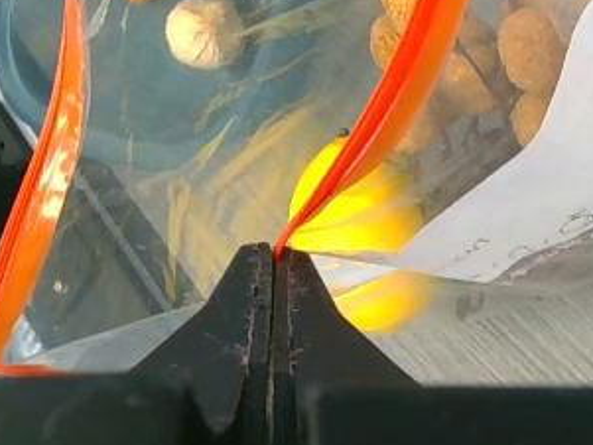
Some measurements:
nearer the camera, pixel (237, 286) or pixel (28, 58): Pixel (237, 286)
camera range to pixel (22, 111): 47 centimetres
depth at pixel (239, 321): 10 centimetres
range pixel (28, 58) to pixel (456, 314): 30 centimetres
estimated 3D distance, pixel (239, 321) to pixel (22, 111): 41 centimetres
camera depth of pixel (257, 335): 10 centimetres
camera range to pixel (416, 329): 39 centimetres
